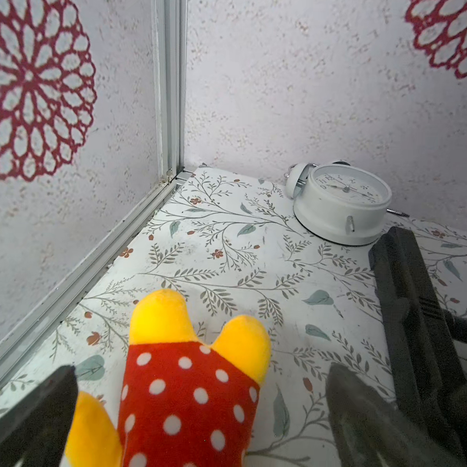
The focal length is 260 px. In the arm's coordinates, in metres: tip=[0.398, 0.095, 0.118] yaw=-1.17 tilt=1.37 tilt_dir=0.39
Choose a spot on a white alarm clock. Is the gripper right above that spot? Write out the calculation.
White alarm clock: pixel (342, 204)
Spot straight below the gripper: (203, 433)
Error right in the picture ~ 0.165 m
Error up in the picture ~ 0.223 m
Picture right, in the arm's axes = (cos(yaw), sin(yaw)) = (cos(-1.17), sin(-1.17)) = (0.390, -0.921)
Picture up, in the arm's axes = (-sin(yaw), cos(yaw)) = (0.921, 0.390)
Move = error right * picture right + error up * picture up = 0.165 * (0.390, -0.921) + 0.223 * (0.921, 0.390) = (0.270, -0.065) m
Goal = tip + move = (0.398, 0.095) + (0.270, -0.065) = (0.668, 0.030) m
Length of the move = sqrt(0.270**2 + (-0.065)**2) = 0.278 m
Lined up (within 0.02 m)? 0.278 >= 0.02, so no
